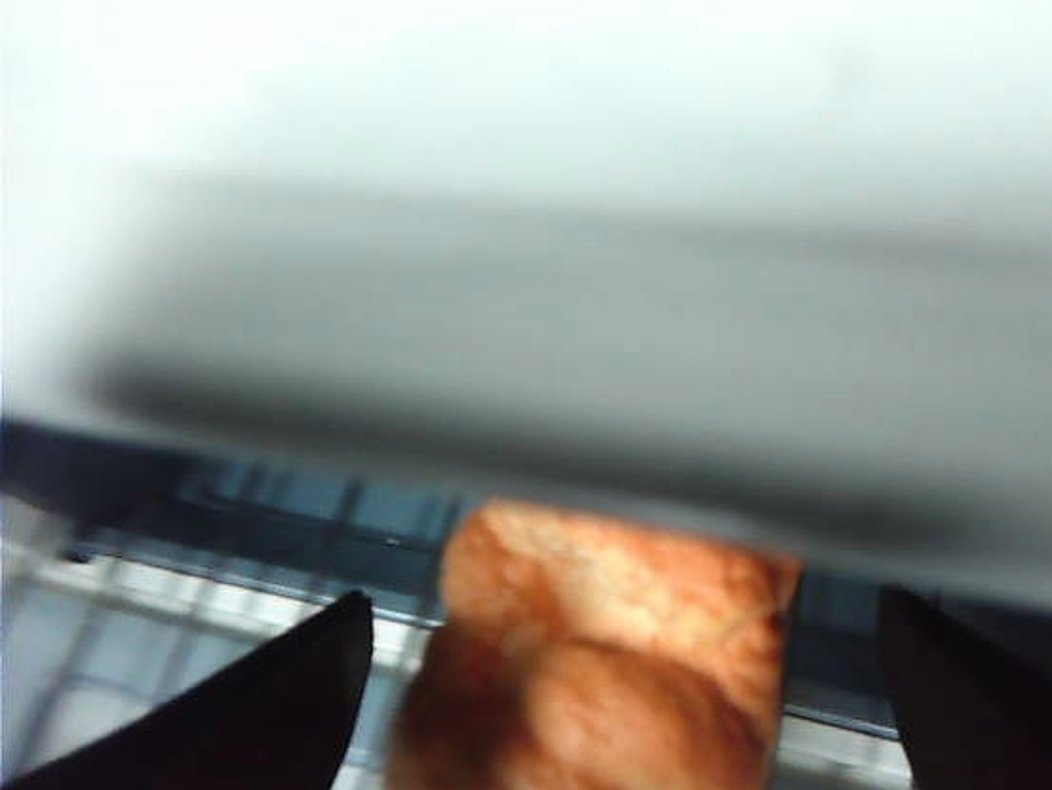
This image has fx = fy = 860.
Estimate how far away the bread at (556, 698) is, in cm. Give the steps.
True size ≈ 4.9 cm
Opposite edges: (417, 678), (775, 731)
Size in pixels = √((775 − 417)² + (731 − 678)²) = 362 px
Depth = focal length × true size / size in pixels = 860 × 4.9 / 362 = 11.6 cm
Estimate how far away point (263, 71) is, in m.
0.09
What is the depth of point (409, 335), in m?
0.11
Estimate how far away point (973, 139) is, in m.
0.08
